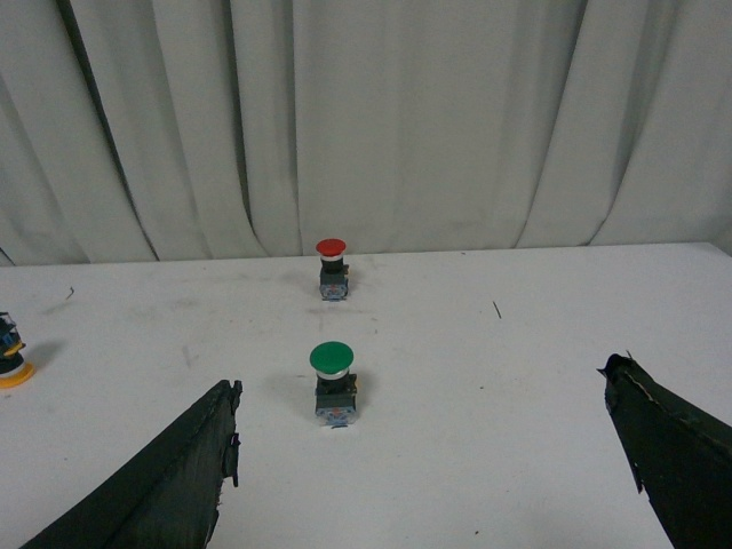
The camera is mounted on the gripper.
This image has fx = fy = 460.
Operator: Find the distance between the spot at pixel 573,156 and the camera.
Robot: 24.1 inches
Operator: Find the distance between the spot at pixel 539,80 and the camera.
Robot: 22.1 inches
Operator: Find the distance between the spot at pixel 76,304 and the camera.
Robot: 24.1 inches
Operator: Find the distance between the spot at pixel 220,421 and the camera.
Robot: 3.5 inches
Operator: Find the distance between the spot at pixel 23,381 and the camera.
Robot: 19.1 inches
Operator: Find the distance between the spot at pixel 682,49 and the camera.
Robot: 21.2 inches
